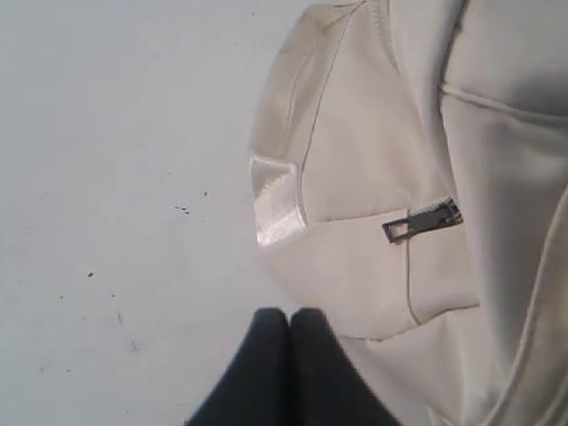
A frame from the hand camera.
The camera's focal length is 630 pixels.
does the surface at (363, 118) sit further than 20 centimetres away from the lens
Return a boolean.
True
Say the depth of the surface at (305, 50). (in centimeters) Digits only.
32.4
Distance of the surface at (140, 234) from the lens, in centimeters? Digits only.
30.4
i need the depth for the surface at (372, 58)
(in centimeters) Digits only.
28.7
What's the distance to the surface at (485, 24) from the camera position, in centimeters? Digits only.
14.8
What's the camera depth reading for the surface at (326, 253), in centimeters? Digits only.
26.2
